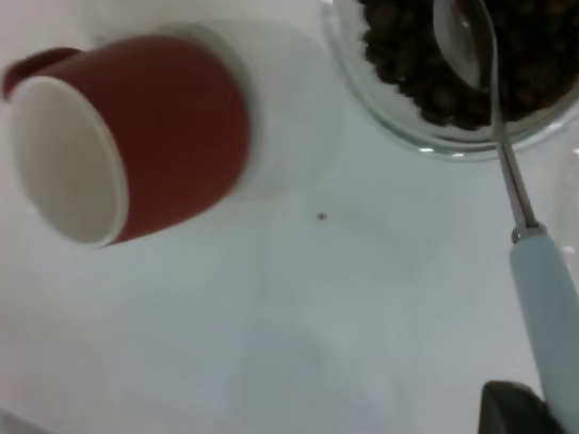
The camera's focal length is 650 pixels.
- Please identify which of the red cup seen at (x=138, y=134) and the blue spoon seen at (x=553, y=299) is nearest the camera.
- The blue spoon
